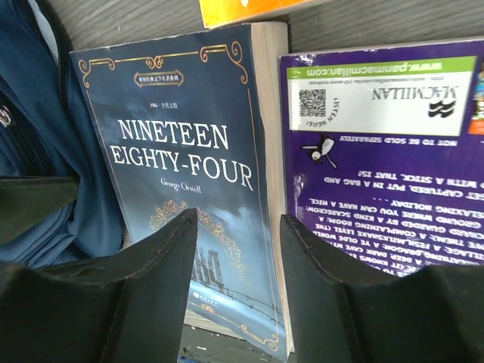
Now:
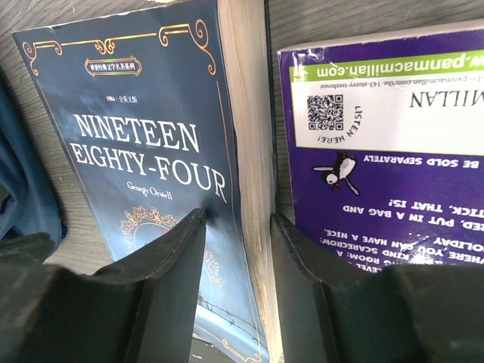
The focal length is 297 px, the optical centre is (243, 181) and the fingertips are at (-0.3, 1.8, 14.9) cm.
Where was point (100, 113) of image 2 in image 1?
[142, 118]
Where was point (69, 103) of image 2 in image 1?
[115, 110]
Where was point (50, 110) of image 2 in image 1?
[95, 117]
